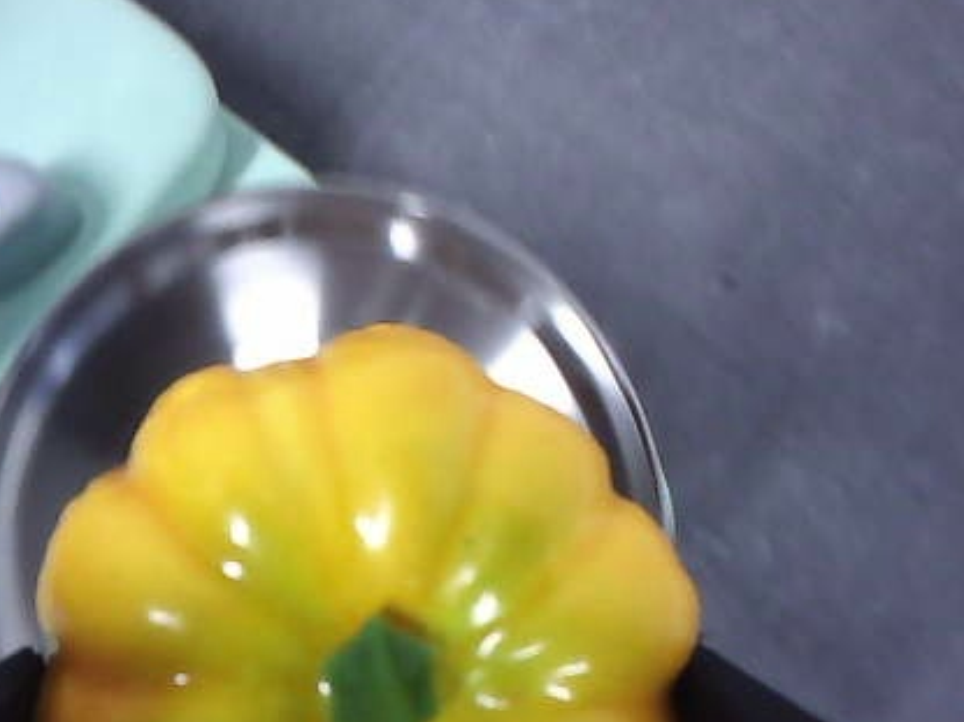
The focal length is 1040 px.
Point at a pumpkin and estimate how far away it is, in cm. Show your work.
Location: (368, 651)
Endpoints: (54, 656), (688, 656)
Span in pixels = 688 − 54 = 634 px
Actual span ≈ 6.4 cm
Distance = focal length × actual span ÷ span in pixels = 1040 × 6.4 ÷ 634 = 10.5 cm
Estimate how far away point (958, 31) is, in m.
0.424
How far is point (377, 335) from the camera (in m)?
0.116
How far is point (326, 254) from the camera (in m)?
0.244
